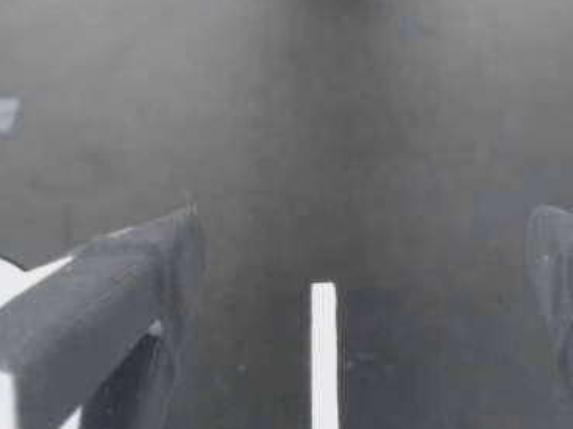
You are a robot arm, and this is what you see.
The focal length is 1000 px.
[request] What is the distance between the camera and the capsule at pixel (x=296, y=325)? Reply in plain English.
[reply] I can't see the capsule here.
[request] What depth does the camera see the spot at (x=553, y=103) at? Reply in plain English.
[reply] Measured from the camera, the spot at (x=553, y=103) is 18.7 inches away.
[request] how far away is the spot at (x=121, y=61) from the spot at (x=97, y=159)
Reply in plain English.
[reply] Taking depth into account, the spot at (x=97, y=159) and the spot at (x=121, y=61) are 2.5 inches apart.
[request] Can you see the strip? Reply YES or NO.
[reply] YES
